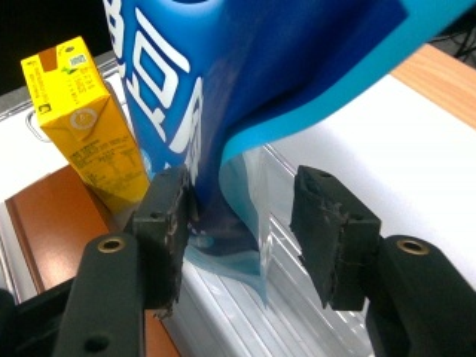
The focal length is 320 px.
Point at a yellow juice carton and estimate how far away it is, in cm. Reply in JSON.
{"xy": [81, 121], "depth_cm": 17.4}
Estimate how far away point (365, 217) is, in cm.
7.3
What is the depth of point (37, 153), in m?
0.30
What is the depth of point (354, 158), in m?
0.26
